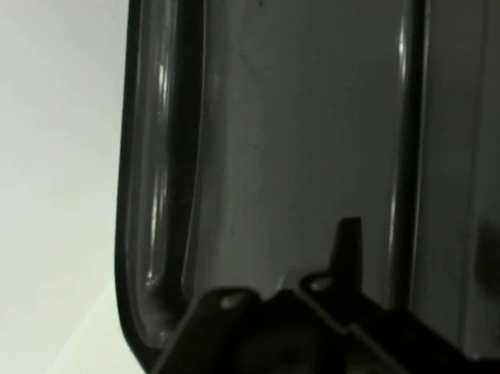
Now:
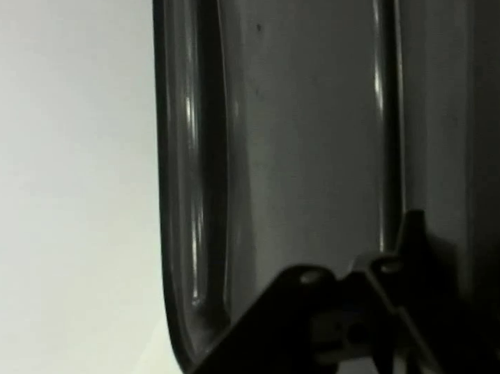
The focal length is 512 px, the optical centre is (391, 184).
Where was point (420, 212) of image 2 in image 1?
moved
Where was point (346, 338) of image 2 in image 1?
on the gripper
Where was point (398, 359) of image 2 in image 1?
on the gripper
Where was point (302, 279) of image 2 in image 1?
on the gripper
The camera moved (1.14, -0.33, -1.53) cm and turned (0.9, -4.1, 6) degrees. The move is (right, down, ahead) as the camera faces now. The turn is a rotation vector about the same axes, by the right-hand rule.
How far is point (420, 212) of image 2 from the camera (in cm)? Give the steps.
In image 1: it moved, so can't triangulate
Depth by eye ≈ 15.6 cm
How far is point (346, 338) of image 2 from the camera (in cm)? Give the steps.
In image 1: it moves with the camera, so can't triangulate
Depth by eye ≈ 11.7 cm
